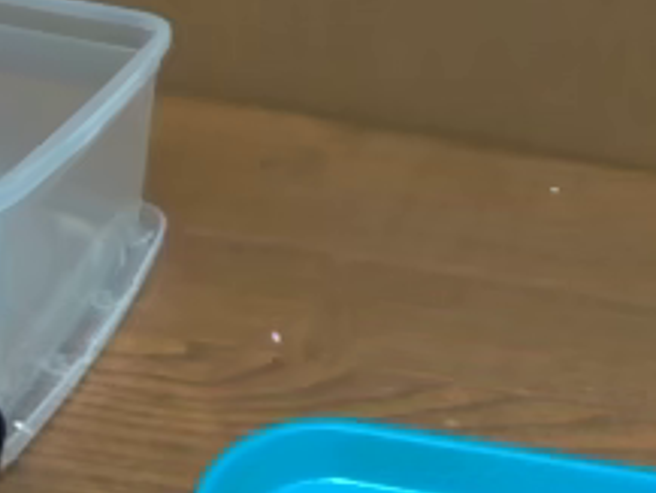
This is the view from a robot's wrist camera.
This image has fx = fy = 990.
<question>distance camera pixel <575, 294></question>
<answer>Maybe 475 millimetres.</answer>
<question>Give me the range from the camera to pixel <349, 291>.</question>
<answer>Depth: 453 millimetres.</answer>
<question>In this picture, how far from the camera is pixel <37, 16>?</question>
<answer>It's 421 millimetres away.</answer>
<question>For this image, determine the depth of pixel <415, 49>.</question>
<answer>About 596 millimetres from the camera.</answer>
<question>Calculate the distance from pixel <575, 294> to pixel <503, 306>.</question>
<answer>About 44 millimetres.</answer>
<question>How much distance separates the camera from pixel <503, 306>?</question>
<answer>The depth is 456 millimetres.</answer>
<question>How far off is pixel <176, 306> from whoever took this picture?</question>
<answer>About 424 millimetres.</answer>
<question>I'd like the distance from the camera to pixel <403, 249>.</question>
<answer>Around 493 millimetres.</answer>
